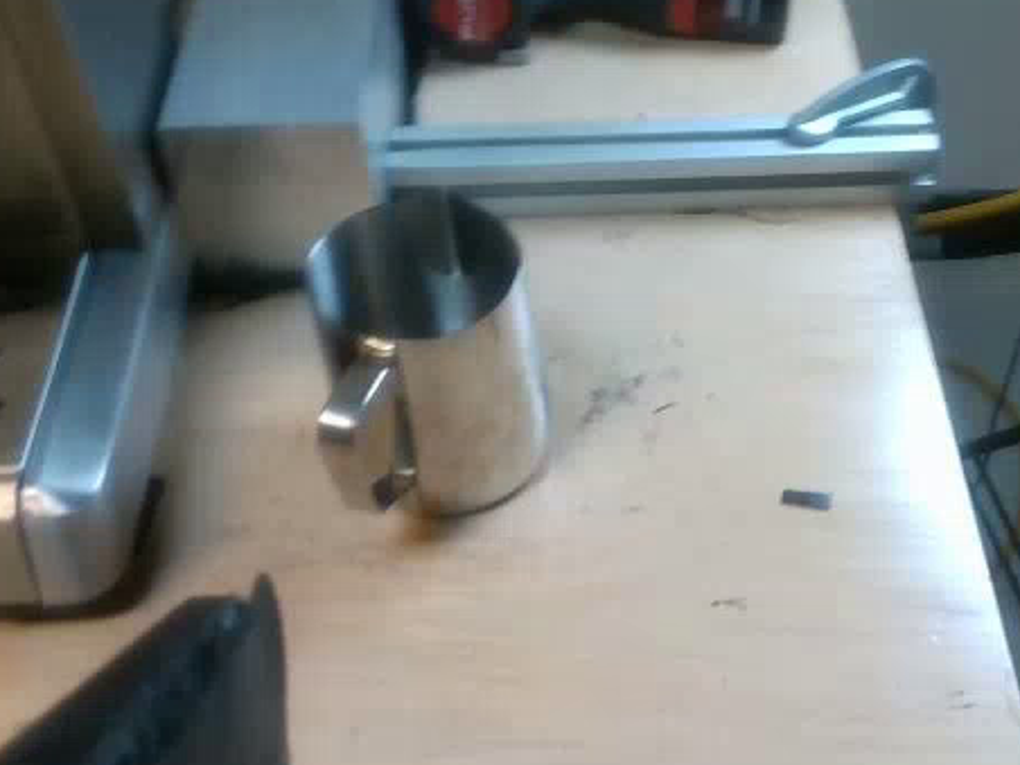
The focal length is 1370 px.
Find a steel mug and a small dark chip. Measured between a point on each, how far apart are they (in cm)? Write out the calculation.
Steel mug: pixel (432, 411), depth ≈ 45.7 cm
Small dark chip: pixel (804, 499), depth ≈ 49.8 cm
Gap across the image ≈ 13.3 cm
Depth gap = 49.8 - 45.7 = 4.1 cm
Straight-line distance = √(gap across the image² + depth gap²) = √(13.3² + 4.1²) = 13.9 cm
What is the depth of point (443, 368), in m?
0.446
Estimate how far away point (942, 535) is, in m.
0.485
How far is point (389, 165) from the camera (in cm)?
58.2
